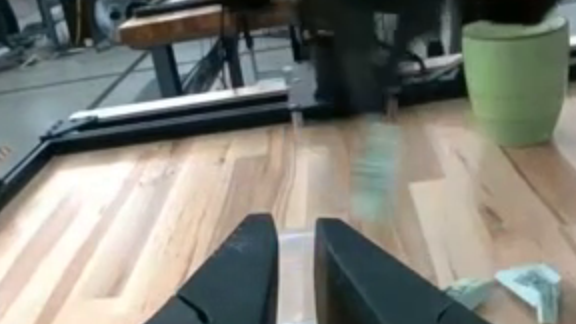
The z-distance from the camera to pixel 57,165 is 77.7 cm.
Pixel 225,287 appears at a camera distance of 7.8 cm.
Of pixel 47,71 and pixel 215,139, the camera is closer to pixel 215,139.
